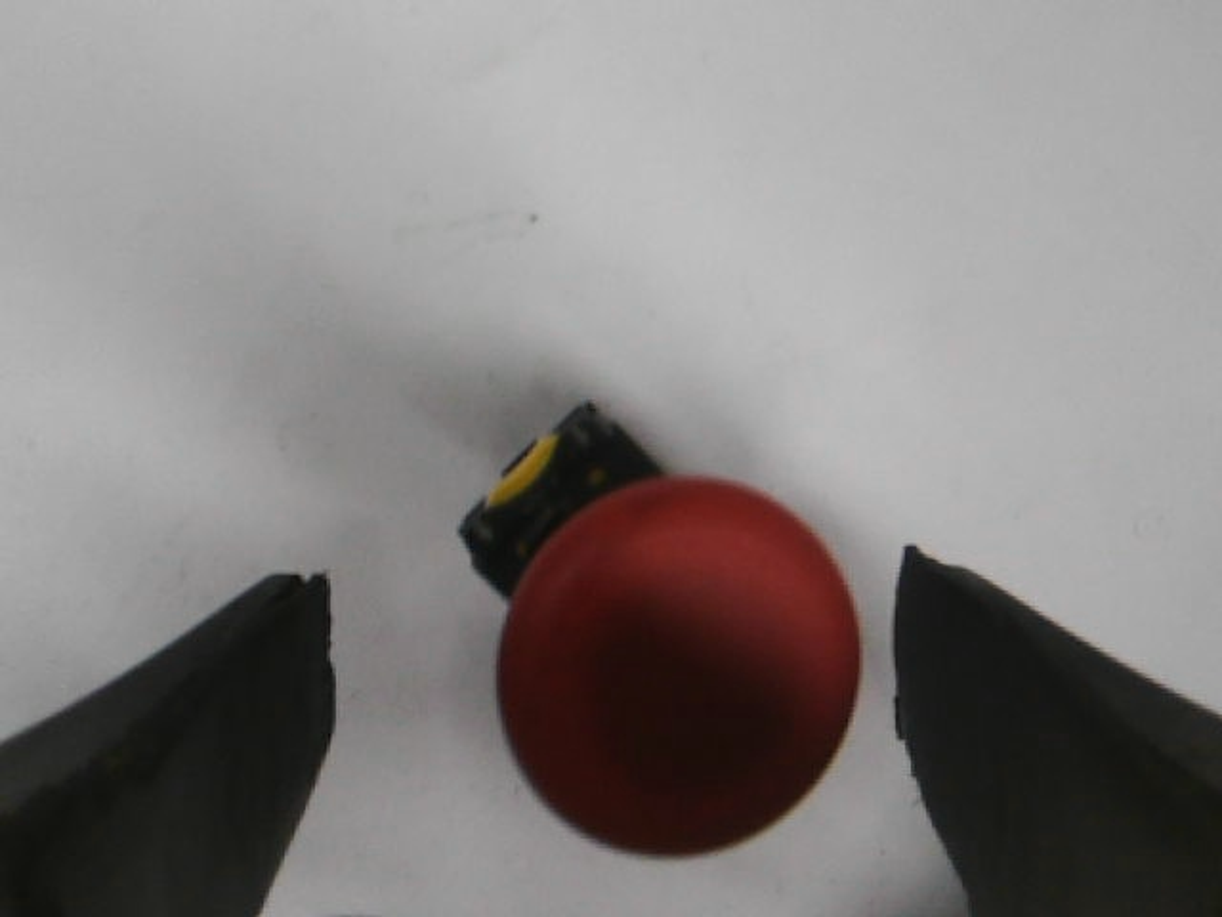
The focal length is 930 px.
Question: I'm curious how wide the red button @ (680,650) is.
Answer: About 0.038 m.

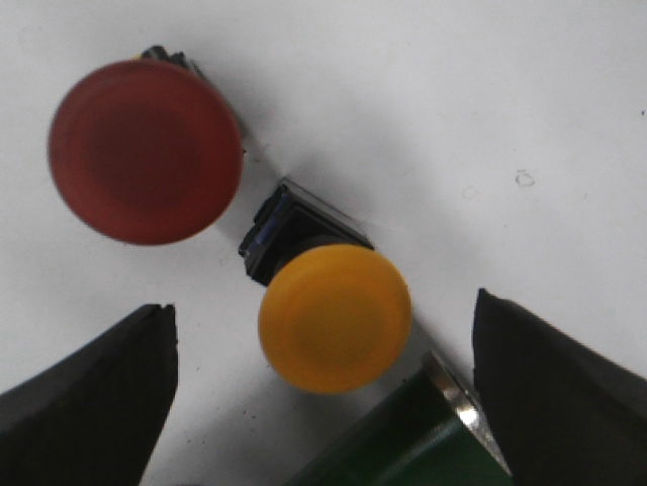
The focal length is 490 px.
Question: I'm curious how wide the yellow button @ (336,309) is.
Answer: About 0.037 m.

